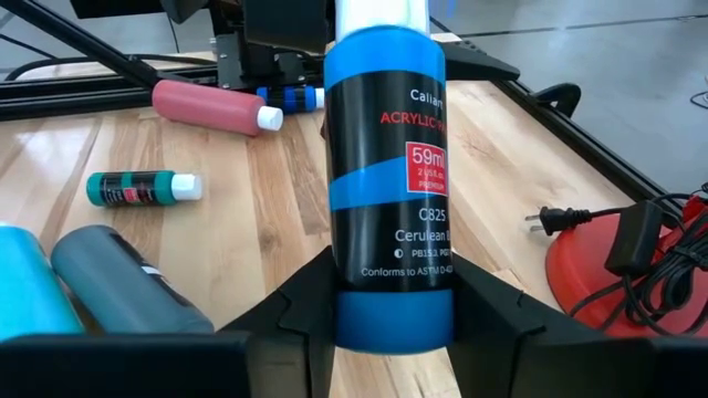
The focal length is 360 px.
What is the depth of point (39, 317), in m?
0.228
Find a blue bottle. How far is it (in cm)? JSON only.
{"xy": [384, 61], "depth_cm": 8.7}
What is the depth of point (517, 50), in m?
3.037
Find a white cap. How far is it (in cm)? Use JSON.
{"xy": [185, 181], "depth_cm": 35.2}
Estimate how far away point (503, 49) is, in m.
3.045
